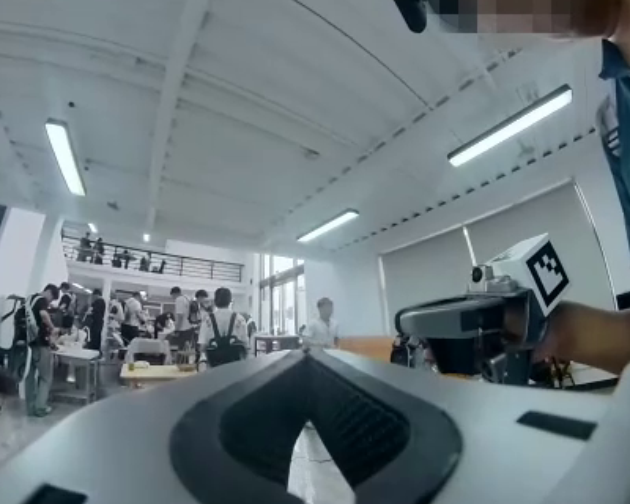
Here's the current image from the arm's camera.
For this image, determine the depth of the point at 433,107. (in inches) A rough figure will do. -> 67 in
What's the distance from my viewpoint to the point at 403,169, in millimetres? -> 2574 mm
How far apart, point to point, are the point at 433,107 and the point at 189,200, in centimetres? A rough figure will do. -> 304 cm
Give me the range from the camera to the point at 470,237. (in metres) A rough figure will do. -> 3.36 m
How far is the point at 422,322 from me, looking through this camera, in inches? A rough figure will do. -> 8 in
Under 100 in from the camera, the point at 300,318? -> nope
